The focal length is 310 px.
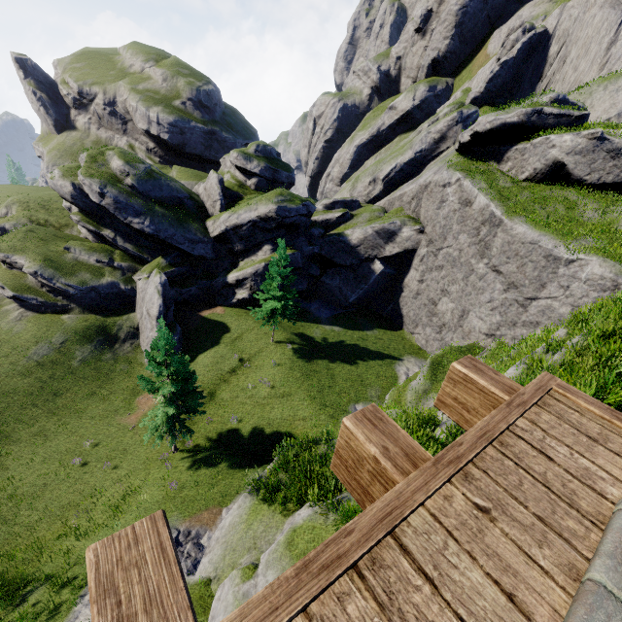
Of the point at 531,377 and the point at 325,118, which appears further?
the point at 325,118

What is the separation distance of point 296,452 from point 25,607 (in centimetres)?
1340

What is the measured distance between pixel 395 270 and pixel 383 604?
128 ft

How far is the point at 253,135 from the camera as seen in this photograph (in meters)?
64.3

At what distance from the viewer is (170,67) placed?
54.2 m

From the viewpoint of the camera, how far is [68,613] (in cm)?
1247

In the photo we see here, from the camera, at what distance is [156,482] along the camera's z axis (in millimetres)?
19719

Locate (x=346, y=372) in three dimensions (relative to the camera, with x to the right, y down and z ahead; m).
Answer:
(3.37, 5.86, 29.55)

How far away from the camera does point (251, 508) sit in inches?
457

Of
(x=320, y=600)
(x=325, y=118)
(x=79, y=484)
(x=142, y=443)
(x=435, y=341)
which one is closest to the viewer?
(x=320, y=600)

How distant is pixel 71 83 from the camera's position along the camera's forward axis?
5312cm

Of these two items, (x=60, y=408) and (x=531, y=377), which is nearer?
(x=531, y=377)

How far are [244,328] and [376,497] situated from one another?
108 ft

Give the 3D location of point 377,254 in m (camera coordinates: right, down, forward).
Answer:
(7.85, -6.70, 36.66)

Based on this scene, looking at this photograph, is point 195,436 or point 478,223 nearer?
point 195,436

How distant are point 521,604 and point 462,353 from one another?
26448 mm

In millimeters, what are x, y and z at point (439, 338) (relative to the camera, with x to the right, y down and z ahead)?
(13250, 2850, 32000)

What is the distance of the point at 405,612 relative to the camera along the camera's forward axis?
1.12 metres

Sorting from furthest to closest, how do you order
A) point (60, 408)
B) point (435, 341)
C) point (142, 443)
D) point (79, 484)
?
point (435, 341) > point (60, 408) > point (142, 443) > point (79, 484)

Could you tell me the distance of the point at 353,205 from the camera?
1614 inches

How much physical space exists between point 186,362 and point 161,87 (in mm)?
55065

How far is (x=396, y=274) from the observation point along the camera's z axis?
38719mm

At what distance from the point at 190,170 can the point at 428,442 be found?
171 ft
